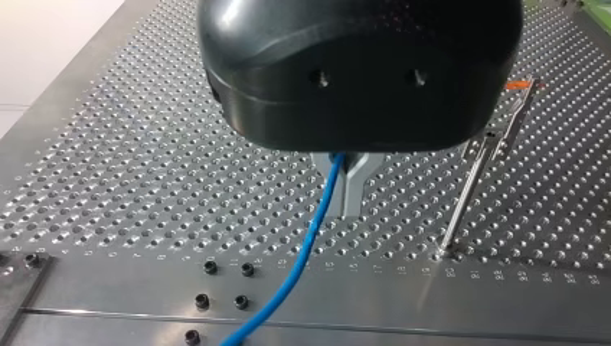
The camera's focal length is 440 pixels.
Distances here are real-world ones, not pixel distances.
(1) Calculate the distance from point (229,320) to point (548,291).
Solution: around 253 mm
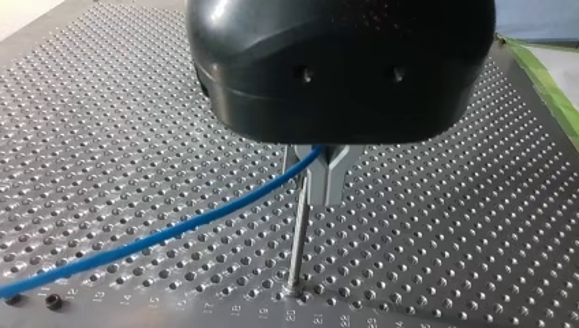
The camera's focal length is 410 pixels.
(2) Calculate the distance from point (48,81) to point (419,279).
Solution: around 502 mm
